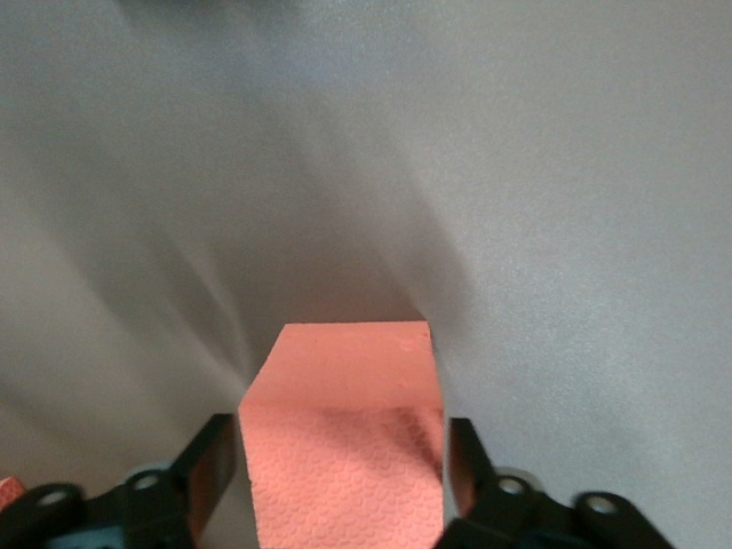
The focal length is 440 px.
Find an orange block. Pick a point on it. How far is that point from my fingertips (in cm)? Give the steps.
Where the fingertips would meet: at (341, 447), depth ~ 16.4 cm
Orange block: at (341, 406), depth ~ 12.4 cm
Forward = object depth - fingertip depth = 12.4 - 16.4 = -4.0 cm
Right of the fingertips ~ 0.2 cm
Down from the fingertips ~ -2.7 cm
Total distance = sqrt(forward**2 + right**2 + down**2) = sqrt((-4.0)**2 + 0.2**2 + (-2.7)**2) = 4.8 cm
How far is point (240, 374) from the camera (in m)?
0.193
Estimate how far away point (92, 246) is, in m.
0.182
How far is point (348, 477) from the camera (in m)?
0.130
